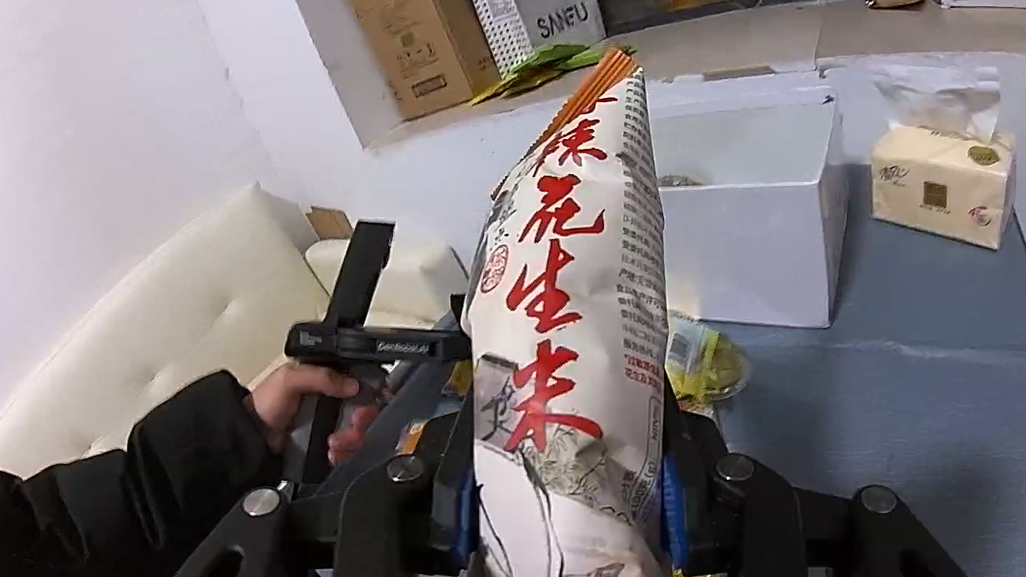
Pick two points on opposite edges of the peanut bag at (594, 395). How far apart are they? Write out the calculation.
Physical size: about 3.5 cm
Edge pixels: (474, 404), (663, 391)
Size in pixels = sqrt((663 - 474)^2 + (404 - 391)^2) = 189 px
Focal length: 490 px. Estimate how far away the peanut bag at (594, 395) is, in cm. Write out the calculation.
Distance from the camera = focal length * physical size / size in pixels = 490 * 3.5 / 189 = 9.1 cm
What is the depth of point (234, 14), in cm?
96.7
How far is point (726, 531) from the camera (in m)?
0.07
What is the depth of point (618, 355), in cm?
8.5
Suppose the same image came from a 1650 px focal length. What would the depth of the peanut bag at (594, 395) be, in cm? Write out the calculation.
Distance from the camera = focal length * physical size / size in pixels = 1650 * 3.5 / 189 = 30.6 cm
